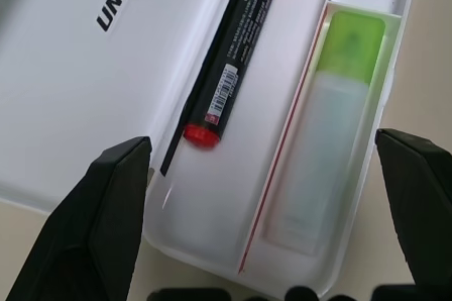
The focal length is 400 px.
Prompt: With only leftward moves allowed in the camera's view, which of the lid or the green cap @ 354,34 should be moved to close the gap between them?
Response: the green cap

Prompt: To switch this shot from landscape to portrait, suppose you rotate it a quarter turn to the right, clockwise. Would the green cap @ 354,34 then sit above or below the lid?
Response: below

